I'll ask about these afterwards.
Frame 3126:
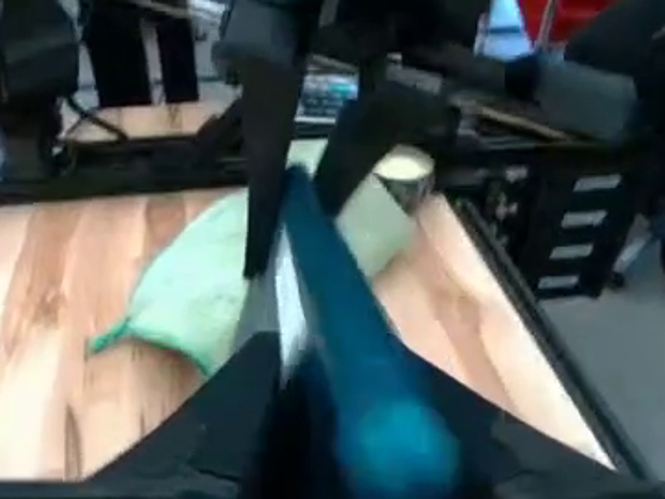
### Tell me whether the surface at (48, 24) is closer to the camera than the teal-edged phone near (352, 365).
No

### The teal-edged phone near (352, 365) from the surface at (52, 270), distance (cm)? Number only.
47.7

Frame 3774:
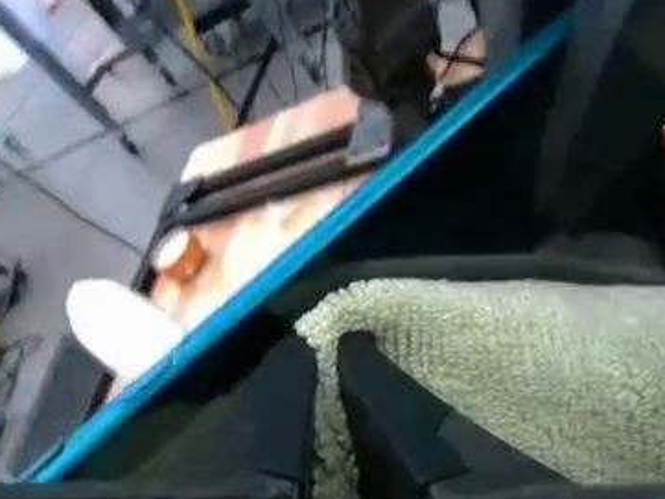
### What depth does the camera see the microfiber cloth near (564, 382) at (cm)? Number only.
10.6

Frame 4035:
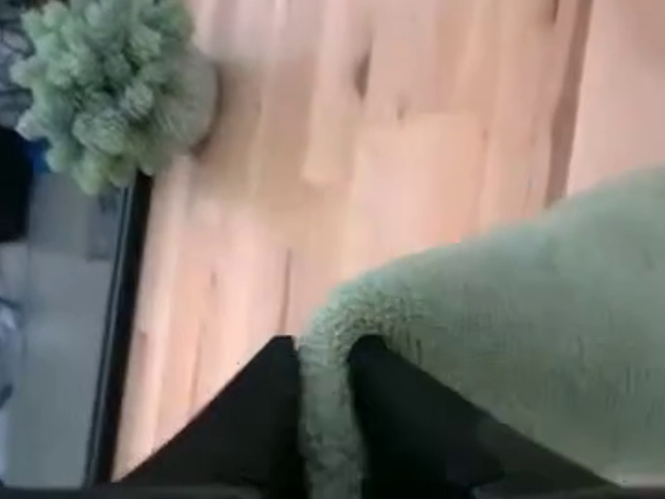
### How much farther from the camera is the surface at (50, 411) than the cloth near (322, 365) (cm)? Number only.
213.6

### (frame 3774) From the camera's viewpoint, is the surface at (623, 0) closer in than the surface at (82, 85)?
Yes

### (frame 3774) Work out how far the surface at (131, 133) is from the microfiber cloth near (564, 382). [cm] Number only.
362.1

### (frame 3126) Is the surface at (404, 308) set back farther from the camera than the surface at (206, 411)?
Yes

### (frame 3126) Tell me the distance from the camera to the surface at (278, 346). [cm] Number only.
9.9

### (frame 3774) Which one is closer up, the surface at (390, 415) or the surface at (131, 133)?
surface at (390, 415)

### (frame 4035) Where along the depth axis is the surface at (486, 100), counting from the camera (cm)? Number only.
35.7

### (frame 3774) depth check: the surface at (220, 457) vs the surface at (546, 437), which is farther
surface at (546, 437)

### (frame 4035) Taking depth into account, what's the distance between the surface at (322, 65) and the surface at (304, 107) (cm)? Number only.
3.3

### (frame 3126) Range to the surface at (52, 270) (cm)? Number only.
48.9

